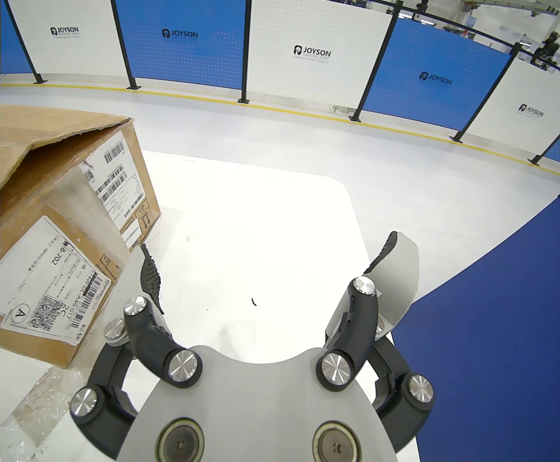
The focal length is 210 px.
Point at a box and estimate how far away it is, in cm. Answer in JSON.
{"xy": [78, 202], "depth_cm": 20.5}
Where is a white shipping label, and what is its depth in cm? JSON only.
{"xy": [110, 170], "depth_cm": 23.9}
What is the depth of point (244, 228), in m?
0.367
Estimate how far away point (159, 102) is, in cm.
239.2
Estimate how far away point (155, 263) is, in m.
0.311
